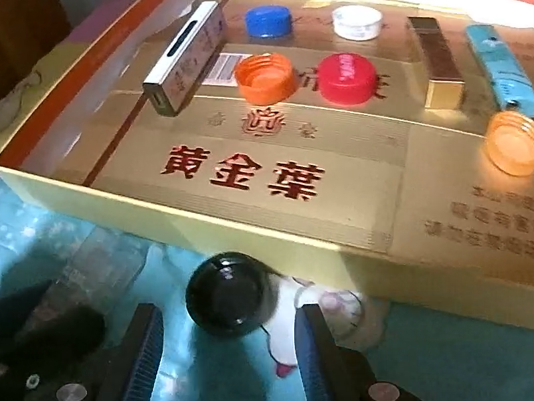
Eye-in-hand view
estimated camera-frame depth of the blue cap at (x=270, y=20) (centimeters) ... 23.5
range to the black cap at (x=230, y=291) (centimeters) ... 14.0
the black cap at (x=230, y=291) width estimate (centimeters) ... 3.0
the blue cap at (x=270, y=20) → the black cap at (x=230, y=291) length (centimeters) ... 17.5
